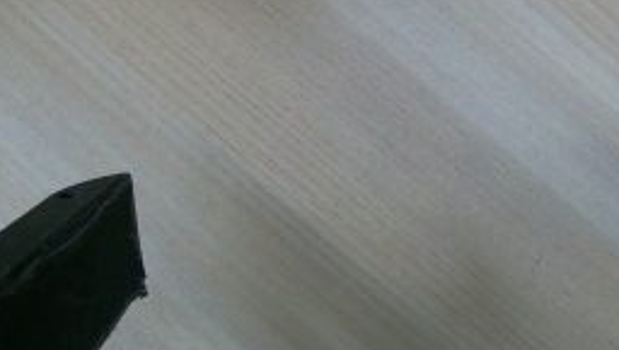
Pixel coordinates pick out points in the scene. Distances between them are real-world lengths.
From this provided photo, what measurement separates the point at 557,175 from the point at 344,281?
59 mm

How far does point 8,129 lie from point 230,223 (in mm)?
60

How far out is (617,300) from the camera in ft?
0.40

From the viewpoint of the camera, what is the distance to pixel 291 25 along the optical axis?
0.14 metres

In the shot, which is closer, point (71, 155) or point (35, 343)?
point (35, 343)

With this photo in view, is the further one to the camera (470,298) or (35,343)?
(470,298)

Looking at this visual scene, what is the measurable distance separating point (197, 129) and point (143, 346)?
0.173 feet

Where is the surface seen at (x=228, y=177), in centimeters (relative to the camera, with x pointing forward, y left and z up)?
(13.0, 1.9, -0.1)

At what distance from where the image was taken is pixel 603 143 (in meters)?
0.13

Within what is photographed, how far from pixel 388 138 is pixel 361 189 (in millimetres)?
14

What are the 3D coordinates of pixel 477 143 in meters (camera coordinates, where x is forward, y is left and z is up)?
(0.129, -0.042, 0.008)

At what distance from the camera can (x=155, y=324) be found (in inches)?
4.99

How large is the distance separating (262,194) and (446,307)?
52 mm

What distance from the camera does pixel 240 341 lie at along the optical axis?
12.6 centimetres

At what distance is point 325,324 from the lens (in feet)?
0.41

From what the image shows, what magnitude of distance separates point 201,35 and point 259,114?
0.085 ft

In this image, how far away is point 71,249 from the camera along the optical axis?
0.07m

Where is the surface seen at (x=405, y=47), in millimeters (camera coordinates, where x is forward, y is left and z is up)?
(133, -25, 33)

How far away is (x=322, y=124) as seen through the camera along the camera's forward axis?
131mm

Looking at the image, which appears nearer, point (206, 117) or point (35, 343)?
point (35, 343)

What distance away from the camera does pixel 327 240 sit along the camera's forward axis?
12.8 cm
